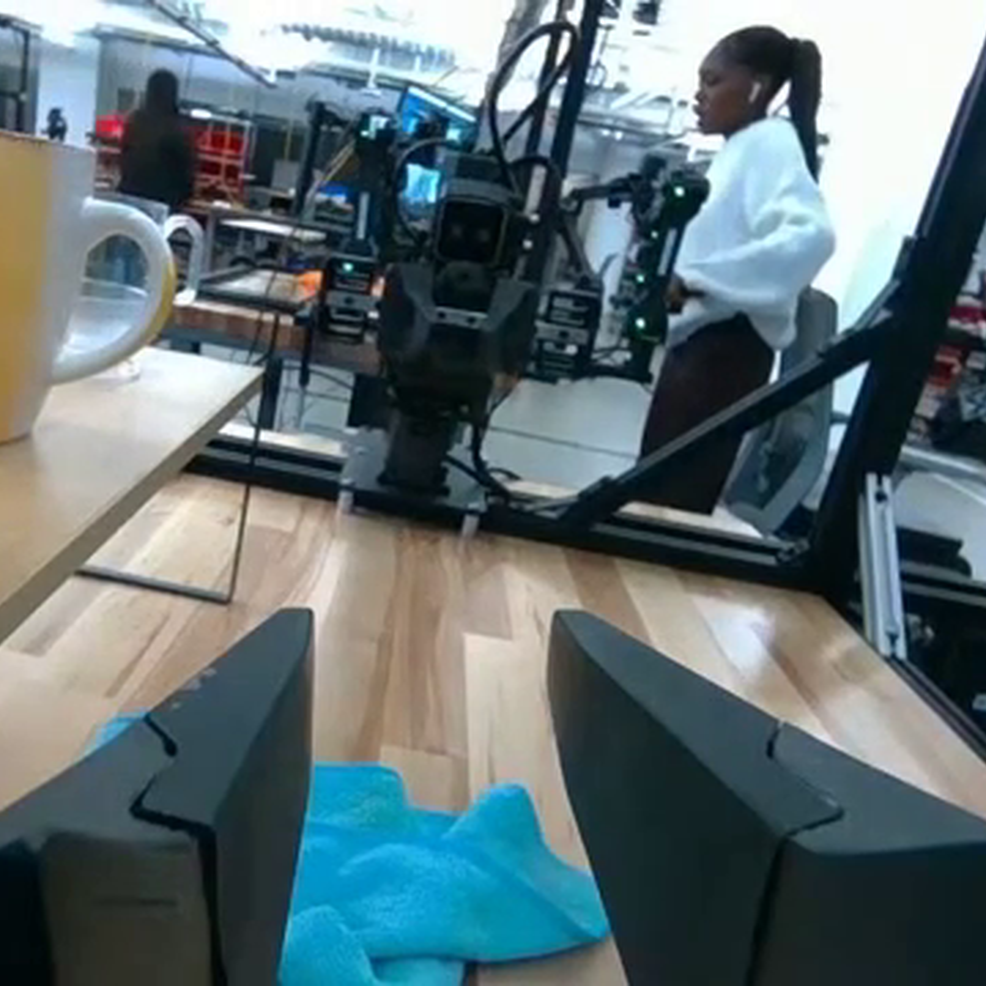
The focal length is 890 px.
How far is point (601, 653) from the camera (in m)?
0.091
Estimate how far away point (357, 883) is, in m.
0.310
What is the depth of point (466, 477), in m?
0.791
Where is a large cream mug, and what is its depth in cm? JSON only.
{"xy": [15, 223], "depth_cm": 26.8}
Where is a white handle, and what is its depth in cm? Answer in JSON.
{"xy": [105, 220], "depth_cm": 29.6}
